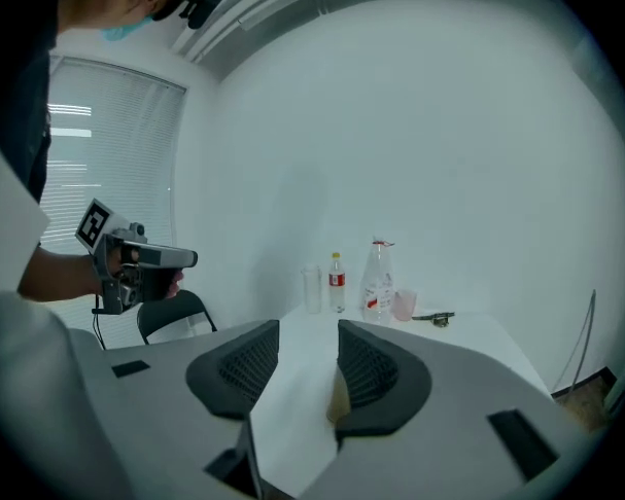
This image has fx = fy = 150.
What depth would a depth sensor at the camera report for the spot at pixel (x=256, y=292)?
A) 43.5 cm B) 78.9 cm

B

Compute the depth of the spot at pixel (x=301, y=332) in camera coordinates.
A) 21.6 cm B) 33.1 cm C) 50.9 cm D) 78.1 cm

C

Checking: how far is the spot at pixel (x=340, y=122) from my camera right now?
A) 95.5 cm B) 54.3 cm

B

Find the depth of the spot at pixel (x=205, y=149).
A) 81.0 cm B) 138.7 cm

A

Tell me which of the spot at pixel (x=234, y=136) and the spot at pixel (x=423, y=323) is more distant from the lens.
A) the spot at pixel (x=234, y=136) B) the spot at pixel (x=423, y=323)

A

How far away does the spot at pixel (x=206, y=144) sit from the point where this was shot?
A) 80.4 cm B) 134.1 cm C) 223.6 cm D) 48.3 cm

A

